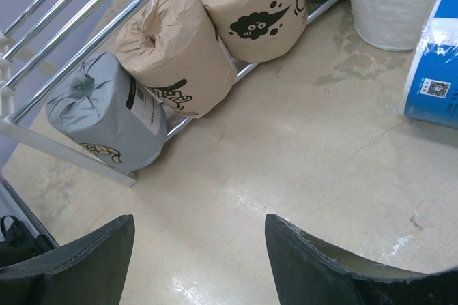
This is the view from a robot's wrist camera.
Which side of the image centre is crowded by the white roll at pixel [392, 1], left or right?

right

If this photo were mirrored by mistake, on which side of the tan roll at pixel [253, 5] would the white roll at pixel [392, 1] appear, left or right?

left

